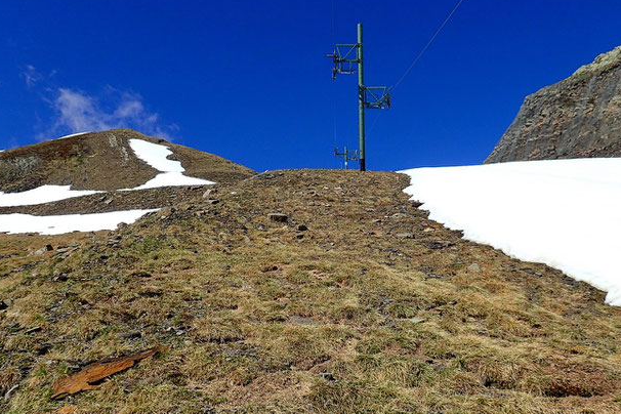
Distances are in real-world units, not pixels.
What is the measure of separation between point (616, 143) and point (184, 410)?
3407cm

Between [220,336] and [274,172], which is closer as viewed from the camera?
[220,336]

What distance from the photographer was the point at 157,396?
4.37m

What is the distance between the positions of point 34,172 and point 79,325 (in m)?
50.0

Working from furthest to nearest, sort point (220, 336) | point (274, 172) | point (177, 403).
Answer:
point (274, 172) > point (220, 336) > point (177, 403)

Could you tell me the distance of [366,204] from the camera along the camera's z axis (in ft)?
49.6

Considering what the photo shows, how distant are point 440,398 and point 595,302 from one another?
526 cm

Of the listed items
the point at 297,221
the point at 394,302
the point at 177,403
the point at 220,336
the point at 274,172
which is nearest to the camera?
the point at 177,403

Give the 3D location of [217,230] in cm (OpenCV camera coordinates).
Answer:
(-304, 77, 1185)

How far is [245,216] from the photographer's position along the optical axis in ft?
43.7

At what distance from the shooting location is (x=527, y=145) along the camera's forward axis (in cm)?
3623

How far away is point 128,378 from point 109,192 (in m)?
32.6

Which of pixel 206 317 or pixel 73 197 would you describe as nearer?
pixel 206 317

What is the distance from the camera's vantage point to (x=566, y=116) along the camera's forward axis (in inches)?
1313

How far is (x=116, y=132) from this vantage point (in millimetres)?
58029

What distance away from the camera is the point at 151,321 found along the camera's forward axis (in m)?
6.37

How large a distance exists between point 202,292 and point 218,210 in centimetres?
649

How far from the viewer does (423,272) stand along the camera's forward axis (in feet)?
29.0

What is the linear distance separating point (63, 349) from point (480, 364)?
20.2 ft

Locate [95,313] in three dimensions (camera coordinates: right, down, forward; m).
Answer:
(-3.86, 1.92, 6.53)

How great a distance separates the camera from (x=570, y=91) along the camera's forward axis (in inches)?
1345

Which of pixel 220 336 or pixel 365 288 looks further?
pixel 365 288

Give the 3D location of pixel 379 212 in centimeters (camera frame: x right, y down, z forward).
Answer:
(278, 24, 1411)
